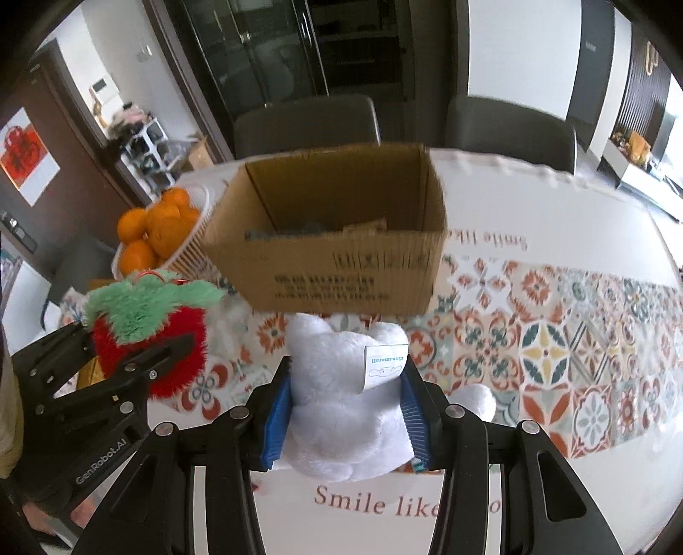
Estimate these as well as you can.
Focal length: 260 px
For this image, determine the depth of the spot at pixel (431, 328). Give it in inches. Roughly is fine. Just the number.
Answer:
12
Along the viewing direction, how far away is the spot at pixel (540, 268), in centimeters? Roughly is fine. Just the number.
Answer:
33
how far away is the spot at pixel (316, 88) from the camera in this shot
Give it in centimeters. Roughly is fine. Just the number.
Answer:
111
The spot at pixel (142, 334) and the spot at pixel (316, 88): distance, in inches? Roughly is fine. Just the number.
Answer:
60
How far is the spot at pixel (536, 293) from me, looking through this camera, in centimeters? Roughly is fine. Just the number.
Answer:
31
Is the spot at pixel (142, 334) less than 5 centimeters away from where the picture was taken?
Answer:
no
